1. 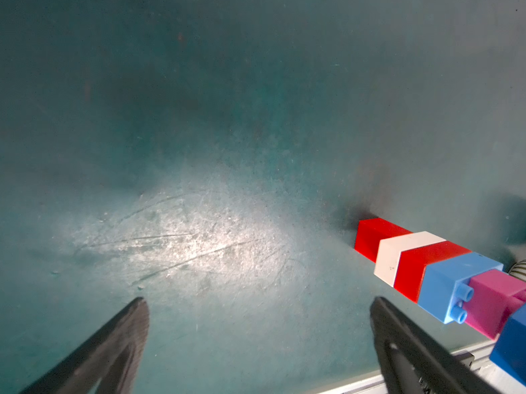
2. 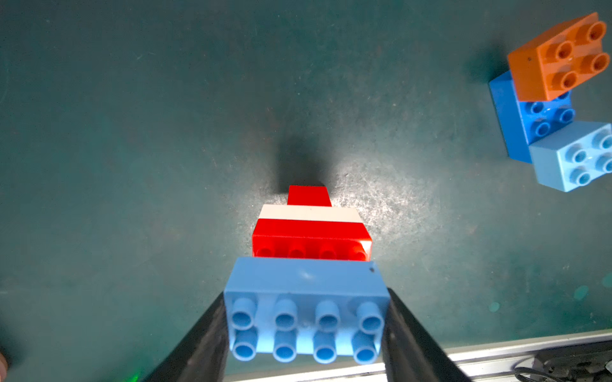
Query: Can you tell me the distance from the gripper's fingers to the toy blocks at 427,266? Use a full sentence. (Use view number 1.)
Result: Distance from the claw tips to the toy blocks at 427,266 is estimated at 141 millimetres.
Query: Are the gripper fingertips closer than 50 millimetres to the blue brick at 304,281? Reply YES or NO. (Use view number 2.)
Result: YES
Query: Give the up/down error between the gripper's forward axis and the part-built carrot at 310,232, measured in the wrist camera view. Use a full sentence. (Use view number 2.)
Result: The TCP, moving up or down in the tool frame to center on the part-built carrot at 310,232, needs to go 24 millimetres up.
